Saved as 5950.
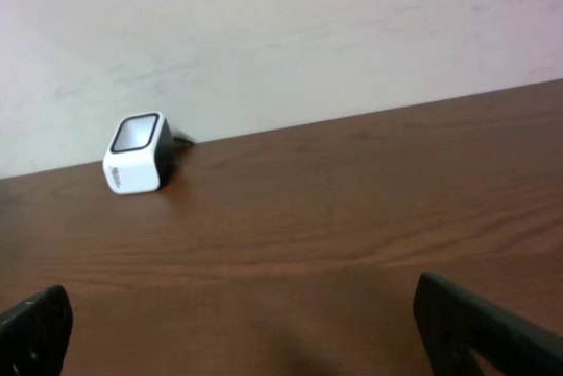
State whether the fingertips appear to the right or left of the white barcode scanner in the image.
right
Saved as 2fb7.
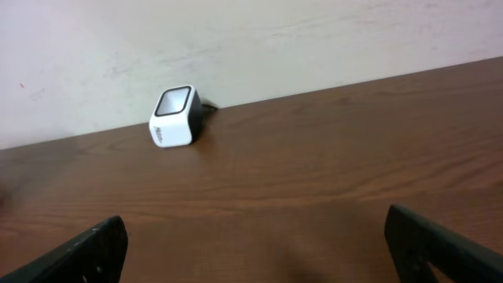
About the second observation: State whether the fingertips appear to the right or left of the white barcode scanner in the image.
right
